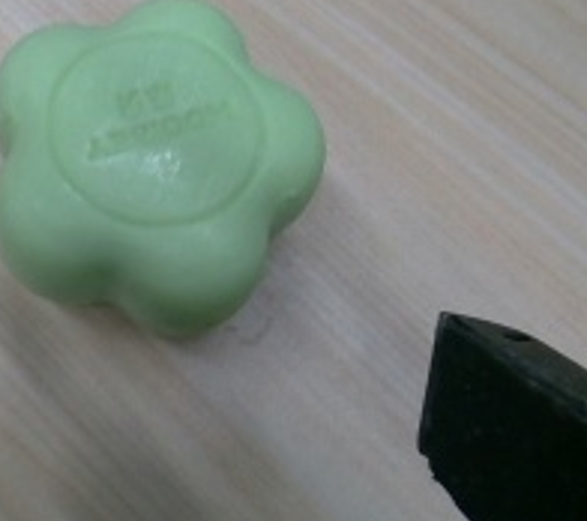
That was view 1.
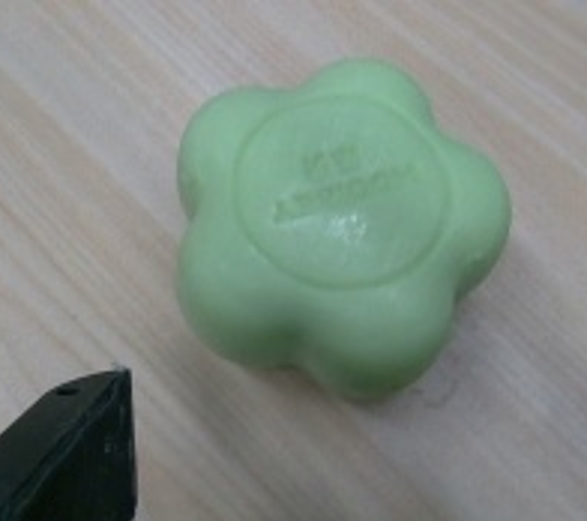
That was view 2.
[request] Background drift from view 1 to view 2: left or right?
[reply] right
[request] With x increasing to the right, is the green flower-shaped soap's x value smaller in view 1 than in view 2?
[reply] yes
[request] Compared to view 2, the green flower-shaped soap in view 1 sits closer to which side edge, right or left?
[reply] left
